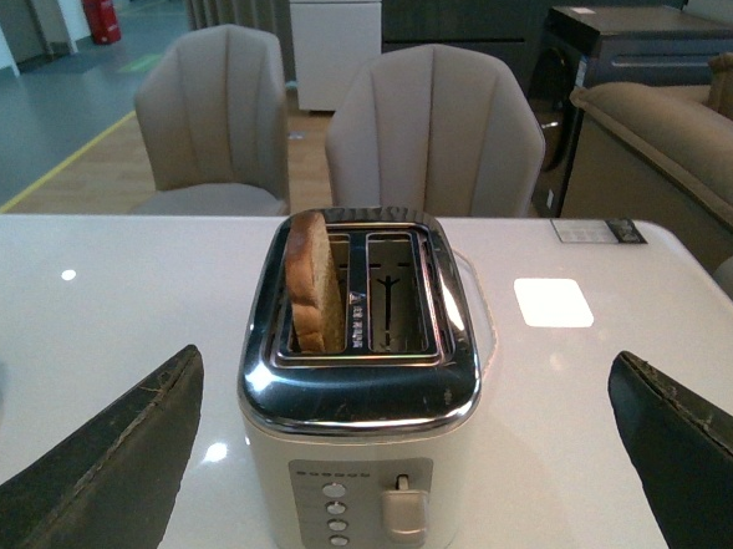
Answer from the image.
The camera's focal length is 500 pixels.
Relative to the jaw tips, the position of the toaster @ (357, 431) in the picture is lower.
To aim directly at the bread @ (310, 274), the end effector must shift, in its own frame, down.
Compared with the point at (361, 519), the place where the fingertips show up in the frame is higher.
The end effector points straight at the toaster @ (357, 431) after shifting 12 mm left and 149 mm down.
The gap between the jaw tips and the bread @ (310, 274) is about 239 mm.
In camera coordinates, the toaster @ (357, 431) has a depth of 271 mm.
